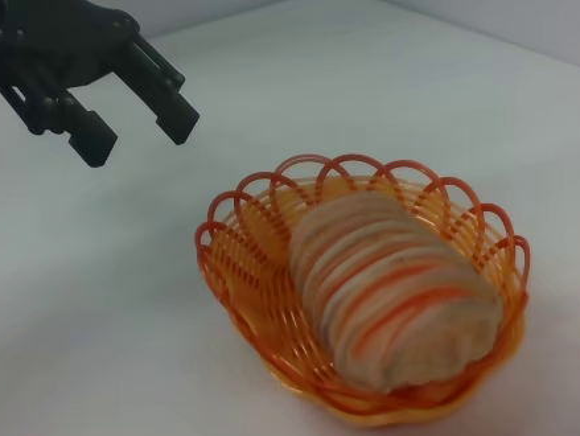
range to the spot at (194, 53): 78.0 centimetres
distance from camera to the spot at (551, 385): 34.0 centimetres
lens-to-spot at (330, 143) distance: 56.3 centimetres
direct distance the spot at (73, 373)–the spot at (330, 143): 25.7 centimetres
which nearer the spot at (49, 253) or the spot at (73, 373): The spot at (73, 373)
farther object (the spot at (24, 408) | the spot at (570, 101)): The spot at (570, 101)
